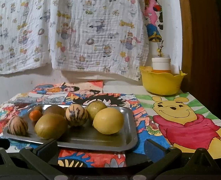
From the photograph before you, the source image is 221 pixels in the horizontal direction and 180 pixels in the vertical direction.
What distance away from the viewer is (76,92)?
1.863ft

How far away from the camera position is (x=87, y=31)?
589 mm

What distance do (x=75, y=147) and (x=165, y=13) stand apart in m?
0.718

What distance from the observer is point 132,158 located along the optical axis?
0.195 metres

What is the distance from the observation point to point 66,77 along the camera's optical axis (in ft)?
2.140

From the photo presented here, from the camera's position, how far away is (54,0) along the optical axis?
0.507m

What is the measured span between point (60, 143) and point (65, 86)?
18.96 inches

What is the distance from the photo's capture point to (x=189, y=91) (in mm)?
538

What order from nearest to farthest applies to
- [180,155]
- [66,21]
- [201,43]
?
[180,155] → [201,43] → [66,21]

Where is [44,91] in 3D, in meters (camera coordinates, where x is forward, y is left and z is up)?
(0.569, 0.307, -0.002)

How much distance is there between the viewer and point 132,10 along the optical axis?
0.546 m

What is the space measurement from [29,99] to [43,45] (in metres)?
0.297

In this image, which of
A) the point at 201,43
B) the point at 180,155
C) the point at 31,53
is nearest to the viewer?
the point at 180,155

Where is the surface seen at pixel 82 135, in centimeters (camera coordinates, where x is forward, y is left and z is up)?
(26.5, 6.0, -9.4)

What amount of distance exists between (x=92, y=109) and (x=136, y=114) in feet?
0.397

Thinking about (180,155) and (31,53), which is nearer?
(180,155)

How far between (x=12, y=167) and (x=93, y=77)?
24.44 inches

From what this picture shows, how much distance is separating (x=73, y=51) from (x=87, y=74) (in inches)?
5.23

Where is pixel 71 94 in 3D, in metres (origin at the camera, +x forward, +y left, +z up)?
(0.516, 0.153, -0.016)

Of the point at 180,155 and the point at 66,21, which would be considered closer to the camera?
the point at 180,155

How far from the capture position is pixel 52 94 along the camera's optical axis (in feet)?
1.770

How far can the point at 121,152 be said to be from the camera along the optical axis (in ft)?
0.695

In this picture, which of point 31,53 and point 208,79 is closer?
point 208,79
